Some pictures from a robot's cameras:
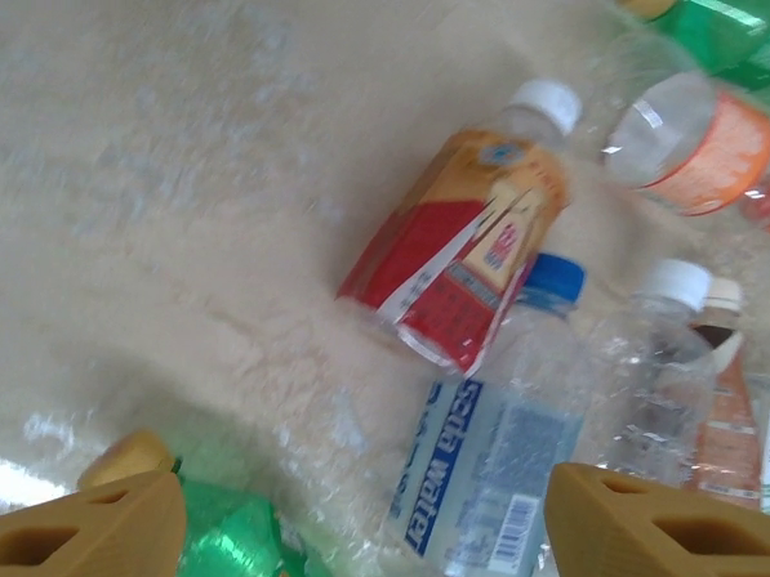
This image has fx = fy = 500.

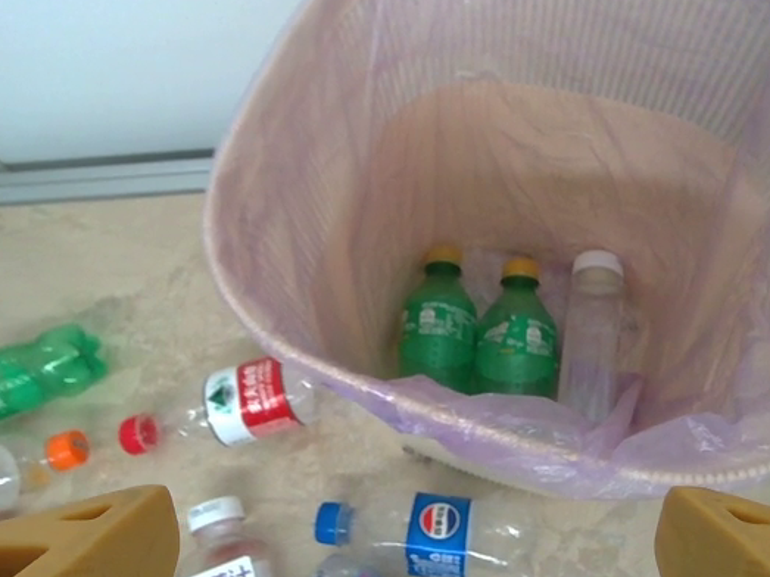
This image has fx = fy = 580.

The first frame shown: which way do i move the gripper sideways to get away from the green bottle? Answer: Left.
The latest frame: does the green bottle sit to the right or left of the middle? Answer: Right.
